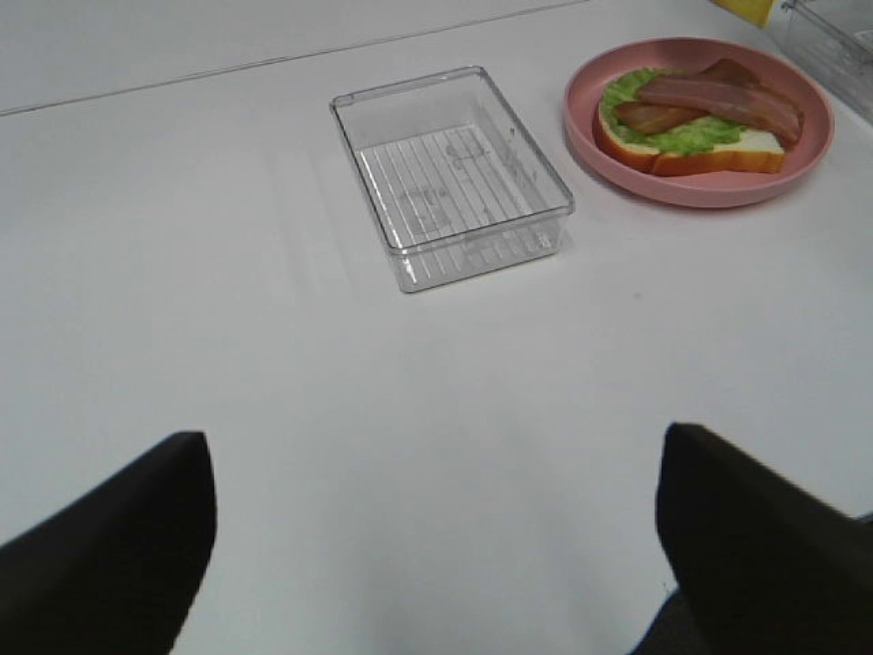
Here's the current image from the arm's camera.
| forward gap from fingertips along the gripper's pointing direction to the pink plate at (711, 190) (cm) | 38.3 |
